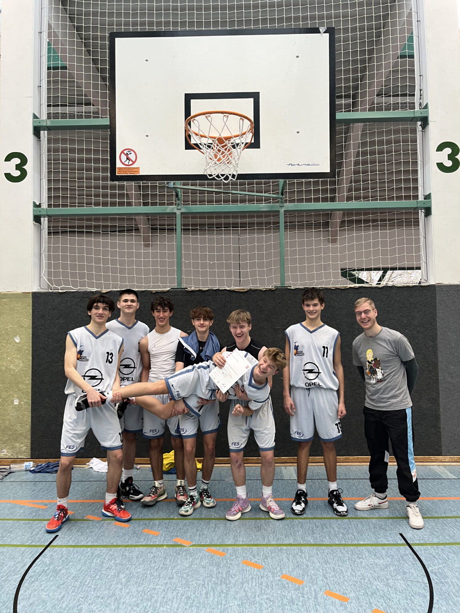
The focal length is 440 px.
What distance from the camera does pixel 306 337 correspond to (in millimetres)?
3795

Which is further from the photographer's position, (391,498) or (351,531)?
(391,498)

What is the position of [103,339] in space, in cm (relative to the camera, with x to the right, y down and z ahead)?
(-104, 27, 363)

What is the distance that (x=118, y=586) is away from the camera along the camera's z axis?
2598mm

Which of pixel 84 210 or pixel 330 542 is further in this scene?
pixel 84 210

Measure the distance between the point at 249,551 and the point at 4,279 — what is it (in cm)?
392

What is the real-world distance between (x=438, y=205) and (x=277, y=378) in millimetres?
2700

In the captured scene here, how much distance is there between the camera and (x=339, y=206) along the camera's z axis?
5199mm

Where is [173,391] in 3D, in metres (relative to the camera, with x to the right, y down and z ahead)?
(-0.44, 0.67, 3.49)

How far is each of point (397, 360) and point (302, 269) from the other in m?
6.20

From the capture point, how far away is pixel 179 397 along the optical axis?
3.52m

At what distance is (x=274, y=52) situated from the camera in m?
4.73

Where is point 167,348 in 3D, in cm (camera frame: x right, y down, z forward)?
(-54, 36, 387)

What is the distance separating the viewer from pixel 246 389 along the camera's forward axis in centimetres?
331

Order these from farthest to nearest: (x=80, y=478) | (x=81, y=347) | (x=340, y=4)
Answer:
(x=340, y=4) → (x=80, y=478) → (x=81, y=347)

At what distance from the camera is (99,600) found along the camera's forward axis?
2459mm

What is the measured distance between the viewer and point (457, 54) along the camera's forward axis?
201 inches

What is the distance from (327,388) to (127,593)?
6.75ft

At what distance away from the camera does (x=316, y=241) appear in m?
9.35

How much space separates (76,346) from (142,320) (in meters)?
1.38

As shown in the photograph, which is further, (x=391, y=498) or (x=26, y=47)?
(x=26, y=47)

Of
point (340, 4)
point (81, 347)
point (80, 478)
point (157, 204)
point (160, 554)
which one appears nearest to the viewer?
point (160, 554)

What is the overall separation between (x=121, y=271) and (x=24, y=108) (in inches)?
195
